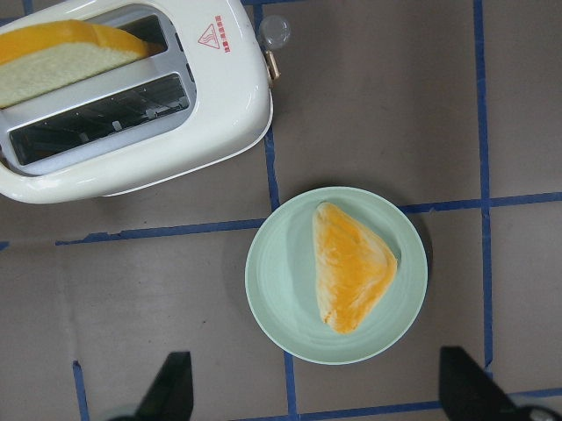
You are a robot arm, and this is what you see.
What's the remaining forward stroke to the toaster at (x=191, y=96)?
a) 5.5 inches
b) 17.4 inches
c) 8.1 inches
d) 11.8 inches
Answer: a
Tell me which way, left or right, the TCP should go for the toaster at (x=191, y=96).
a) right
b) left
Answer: b
